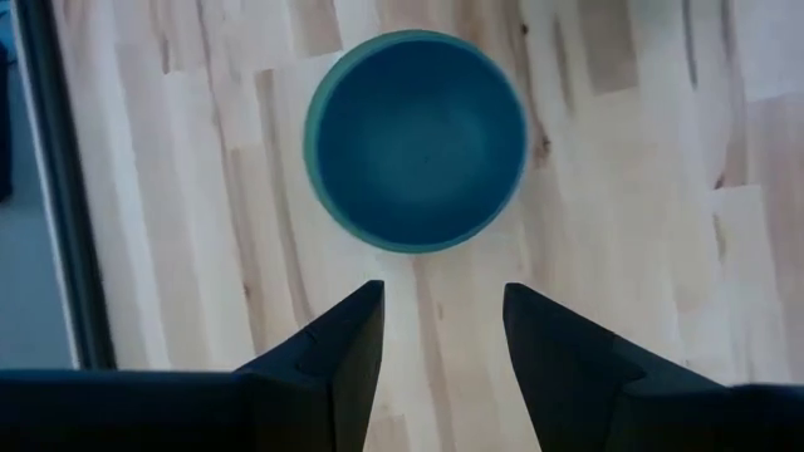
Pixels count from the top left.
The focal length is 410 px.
### The dark teal bowl at (417,139) is the target. How far do I shift sideways and vertically to align?
left: 1 millimetre, up: 9 millimetres

### distance camera the dark teal bowl at (417,139)
[A] 345 millimetres [B] 559 millimetres
A

